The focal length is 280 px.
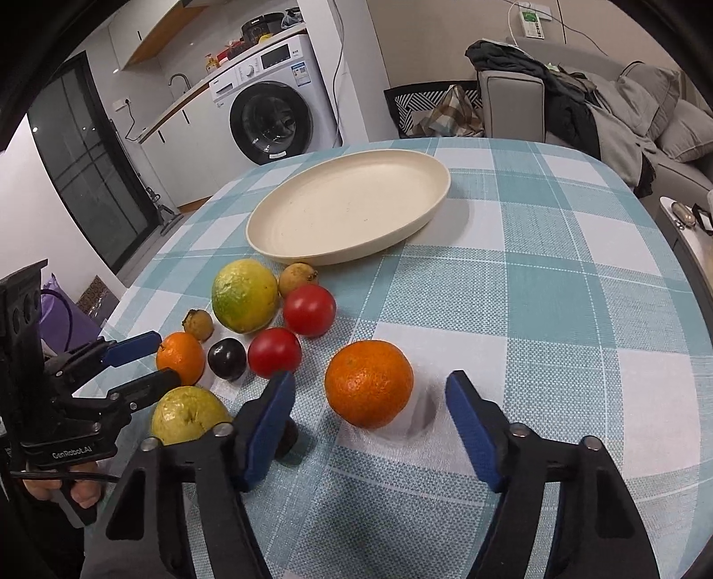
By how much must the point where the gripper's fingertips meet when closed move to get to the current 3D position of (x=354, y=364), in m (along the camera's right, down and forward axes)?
(-0.007, -0.011, -0.011)

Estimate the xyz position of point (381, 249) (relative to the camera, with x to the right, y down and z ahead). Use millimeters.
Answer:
(9, -42, 197)

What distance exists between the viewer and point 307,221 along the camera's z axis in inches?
10.76

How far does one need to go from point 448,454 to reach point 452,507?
28mm

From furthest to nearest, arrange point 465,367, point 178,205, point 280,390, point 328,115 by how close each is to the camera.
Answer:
point 178,205
point 328,115
point 465,367
point 280,390

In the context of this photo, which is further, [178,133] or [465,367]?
[178,133]

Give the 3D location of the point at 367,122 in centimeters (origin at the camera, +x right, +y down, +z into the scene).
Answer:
(-0.8, -89.9, 111.5)

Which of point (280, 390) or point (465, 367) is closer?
point (280, 390)

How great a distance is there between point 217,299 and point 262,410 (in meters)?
0.113

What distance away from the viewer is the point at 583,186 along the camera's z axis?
0.225m

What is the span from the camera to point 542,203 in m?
0.217

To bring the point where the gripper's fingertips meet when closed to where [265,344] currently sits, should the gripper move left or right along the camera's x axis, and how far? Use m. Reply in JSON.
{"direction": "left", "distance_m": 0.060}

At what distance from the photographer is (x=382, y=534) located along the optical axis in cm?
9.4

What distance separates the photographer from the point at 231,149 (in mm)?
1343

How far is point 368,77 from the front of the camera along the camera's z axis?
3.396ft

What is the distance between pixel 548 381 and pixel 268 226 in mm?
286

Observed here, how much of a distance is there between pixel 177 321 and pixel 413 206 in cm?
27.2

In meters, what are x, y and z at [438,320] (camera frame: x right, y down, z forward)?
(0.043, 0.009, 0.164)

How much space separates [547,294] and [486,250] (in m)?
0.059

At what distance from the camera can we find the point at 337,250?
187 millimetres

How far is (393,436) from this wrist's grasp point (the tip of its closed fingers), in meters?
0.031

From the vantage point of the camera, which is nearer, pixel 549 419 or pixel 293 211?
pixel 549 419

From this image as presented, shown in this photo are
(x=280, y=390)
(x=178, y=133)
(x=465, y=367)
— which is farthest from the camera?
(x=178, y=133)

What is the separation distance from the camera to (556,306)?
147 millimetres

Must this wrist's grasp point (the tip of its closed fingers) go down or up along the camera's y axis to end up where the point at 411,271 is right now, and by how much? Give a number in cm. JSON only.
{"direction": "up", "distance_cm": 6.2}

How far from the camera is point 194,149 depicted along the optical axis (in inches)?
54.88

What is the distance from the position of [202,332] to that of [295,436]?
0.407 ft
